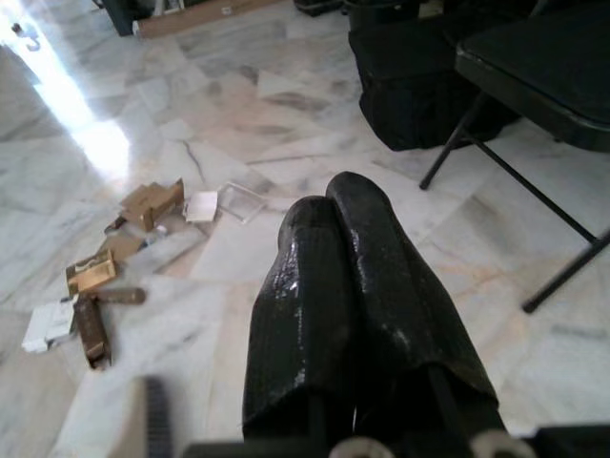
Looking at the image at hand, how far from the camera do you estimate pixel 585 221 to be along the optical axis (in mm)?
908

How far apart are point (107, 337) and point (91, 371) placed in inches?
3.08

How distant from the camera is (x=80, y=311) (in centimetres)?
93.4

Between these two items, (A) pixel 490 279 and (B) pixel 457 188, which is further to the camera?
(B) pixel 457 188

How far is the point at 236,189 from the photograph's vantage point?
119.5cm

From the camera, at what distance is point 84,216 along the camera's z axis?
4.061 ft

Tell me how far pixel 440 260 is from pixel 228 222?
584 millimetres

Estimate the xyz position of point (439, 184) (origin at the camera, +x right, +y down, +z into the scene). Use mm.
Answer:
(365, -109, 1064)

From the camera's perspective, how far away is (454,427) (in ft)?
0.20

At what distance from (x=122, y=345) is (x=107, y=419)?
0.525 feet

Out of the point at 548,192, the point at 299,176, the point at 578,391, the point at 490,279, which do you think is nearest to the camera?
the point at 578,391

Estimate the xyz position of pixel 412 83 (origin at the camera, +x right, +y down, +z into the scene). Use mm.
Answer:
(276, -371, 1017)

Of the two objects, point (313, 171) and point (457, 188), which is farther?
point (313, 171)

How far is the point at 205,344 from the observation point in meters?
0.86

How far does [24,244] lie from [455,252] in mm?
1269

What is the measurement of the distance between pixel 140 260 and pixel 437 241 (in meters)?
0.78

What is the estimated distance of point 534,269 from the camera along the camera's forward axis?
85.4 cm

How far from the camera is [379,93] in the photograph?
3.551ft

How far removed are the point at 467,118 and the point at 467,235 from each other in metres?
0.28

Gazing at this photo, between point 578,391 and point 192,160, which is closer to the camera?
point 578,391

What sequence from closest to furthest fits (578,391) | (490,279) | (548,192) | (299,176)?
(578,391) → (490,279) → (548,192) → (299,176)

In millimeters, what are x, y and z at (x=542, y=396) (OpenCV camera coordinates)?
(425, 312, 696)

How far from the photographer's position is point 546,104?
579mm
